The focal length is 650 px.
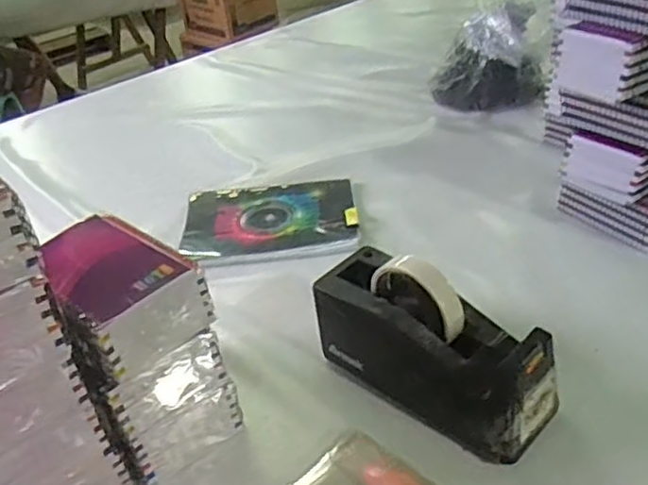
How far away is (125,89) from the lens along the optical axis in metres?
1.297

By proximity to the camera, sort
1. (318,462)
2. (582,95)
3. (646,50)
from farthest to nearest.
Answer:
(582,95), (646,50), (318,462)

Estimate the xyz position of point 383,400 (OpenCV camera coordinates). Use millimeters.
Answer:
(51, 137, 563)

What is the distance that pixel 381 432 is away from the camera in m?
0.540

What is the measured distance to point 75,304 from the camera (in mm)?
449

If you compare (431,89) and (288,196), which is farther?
(431,89)

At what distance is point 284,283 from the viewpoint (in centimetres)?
71.6

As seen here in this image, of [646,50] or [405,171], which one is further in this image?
[405,171]

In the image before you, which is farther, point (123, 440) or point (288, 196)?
point (288, 196)

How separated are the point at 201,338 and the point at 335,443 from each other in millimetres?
142

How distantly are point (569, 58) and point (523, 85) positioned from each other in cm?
32.8

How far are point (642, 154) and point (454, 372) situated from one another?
0.309 m

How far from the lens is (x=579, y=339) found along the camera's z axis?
58.2cm

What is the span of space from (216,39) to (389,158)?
1.731 meters

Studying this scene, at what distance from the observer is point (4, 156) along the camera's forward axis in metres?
1.092

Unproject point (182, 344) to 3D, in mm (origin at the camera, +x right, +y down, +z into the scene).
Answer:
(-106, 77, 488)

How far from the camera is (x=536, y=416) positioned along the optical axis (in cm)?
49.8

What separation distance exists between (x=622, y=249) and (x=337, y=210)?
1.054 feet

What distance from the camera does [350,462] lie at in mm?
515

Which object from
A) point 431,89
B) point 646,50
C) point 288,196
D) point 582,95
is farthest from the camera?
point 431,89

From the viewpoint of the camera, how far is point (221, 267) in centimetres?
73.9

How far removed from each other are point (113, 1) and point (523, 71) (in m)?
1.773

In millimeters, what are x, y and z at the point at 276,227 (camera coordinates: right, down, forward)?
(-58, -18, 793)
